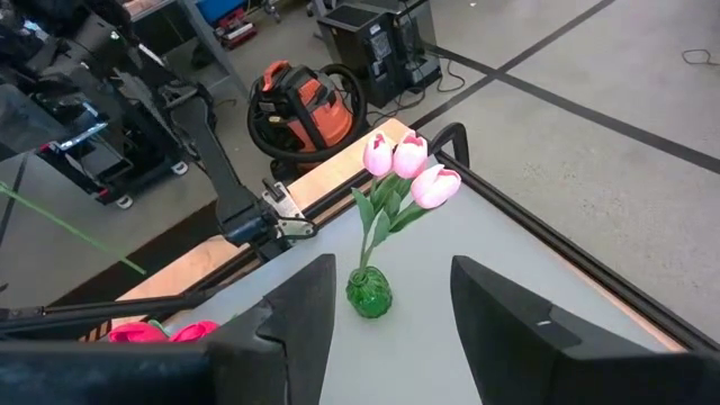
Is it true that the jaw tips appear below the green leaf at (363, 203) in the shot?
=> Yep.
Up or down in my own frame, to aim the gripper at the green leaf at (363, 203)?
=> Down.
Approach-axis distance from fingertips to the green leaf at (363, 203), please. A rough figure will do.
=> Roughly 28 cm.
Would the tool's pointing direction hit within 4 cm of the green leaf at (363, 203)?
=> Nope.
